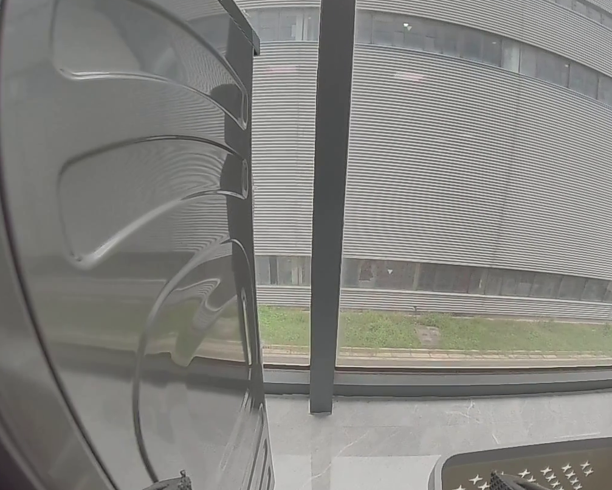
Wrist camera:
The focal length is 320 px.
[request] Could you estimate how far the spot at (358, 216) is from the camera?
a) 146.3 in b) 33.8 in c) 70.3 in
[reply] b
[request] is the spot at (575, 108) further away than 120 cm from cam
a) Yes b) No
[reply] b
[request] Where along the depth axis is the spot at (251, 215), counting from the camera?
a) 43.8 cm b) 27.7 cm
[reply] a
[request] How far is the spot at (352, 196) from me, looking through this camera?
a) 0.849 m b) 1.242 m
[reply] a
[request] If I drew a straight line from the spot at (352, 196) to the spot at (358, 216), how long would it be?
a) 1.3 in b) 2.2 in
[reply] b
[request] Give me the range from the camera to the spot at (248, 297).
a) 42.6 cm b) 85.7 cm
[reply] a
